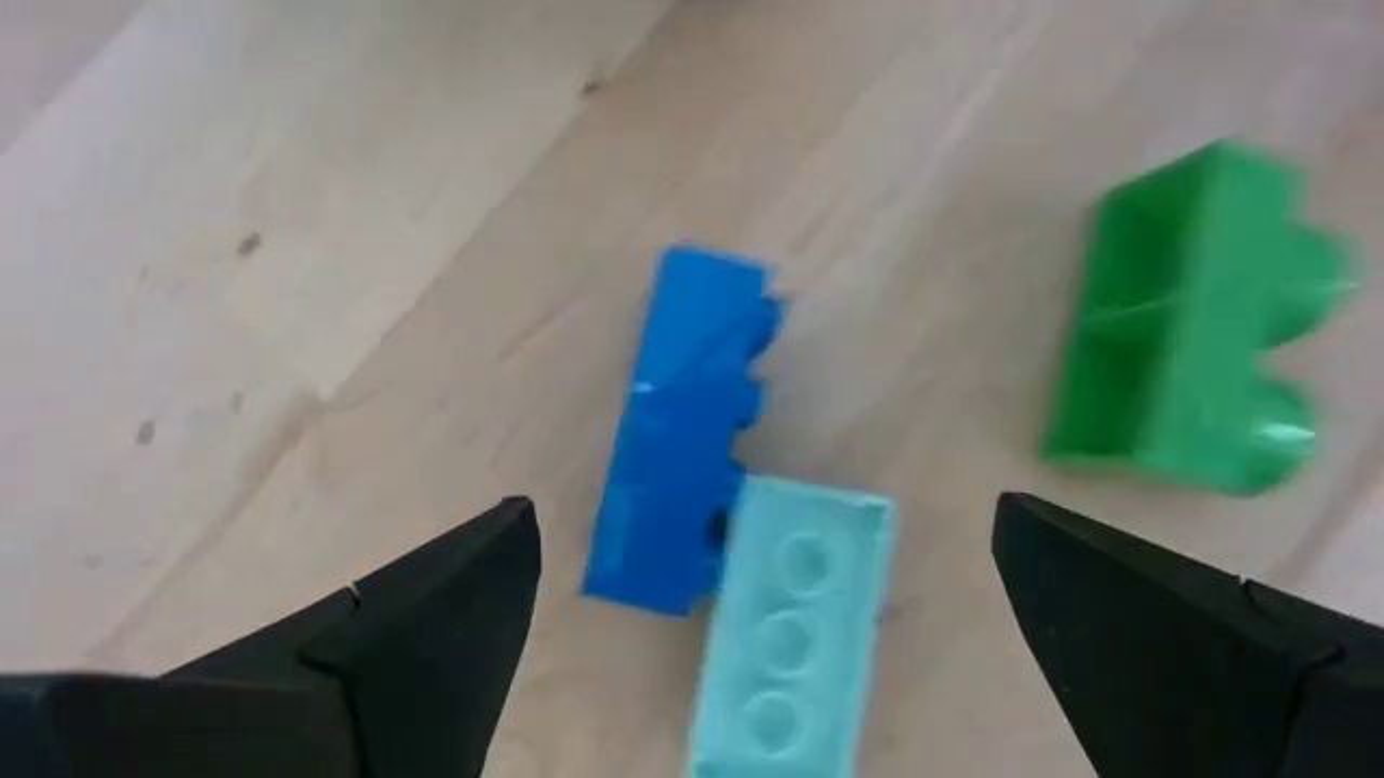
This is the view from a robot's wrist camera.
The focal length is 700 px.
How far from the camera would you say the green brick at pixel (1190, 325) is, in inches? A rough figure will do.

5 inches or so.

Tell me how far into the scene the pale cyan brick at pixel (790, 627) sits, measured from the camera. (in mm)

The camera is 143 millimetres from the pale cyan brick at pixel (790, 627).

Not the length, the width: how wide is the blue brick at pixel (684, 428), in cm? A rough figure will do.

Approximately 2 centimetres.

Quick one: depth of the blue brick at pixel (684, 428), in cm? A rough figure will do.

Somewhere near 13 centimetres.

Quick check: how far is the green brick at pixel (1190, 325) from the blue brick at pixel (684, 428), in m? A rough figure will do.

My estimate is 0.09 metres.

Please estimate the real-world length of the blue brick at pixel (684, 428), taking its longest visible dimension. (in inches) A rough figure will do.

Approximately 3 inches.

